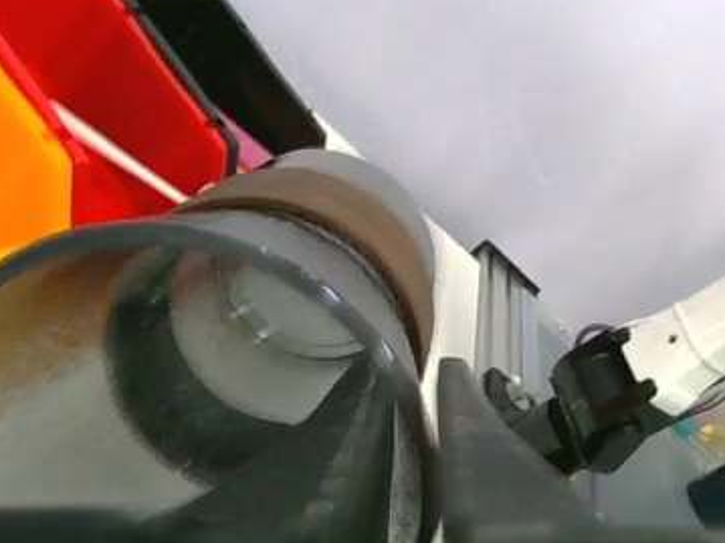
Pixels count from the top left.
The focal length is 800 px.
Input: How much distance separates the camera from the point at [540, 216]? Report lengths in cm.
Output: 85.7 cm or so.
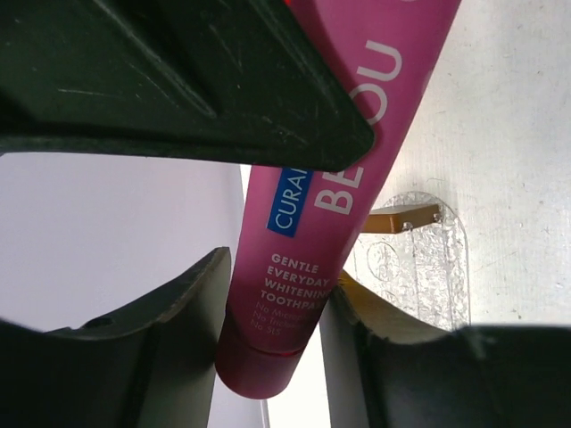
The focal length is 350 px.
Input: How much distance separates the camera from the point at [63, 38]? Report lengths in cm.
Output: 6.6 cm or so.
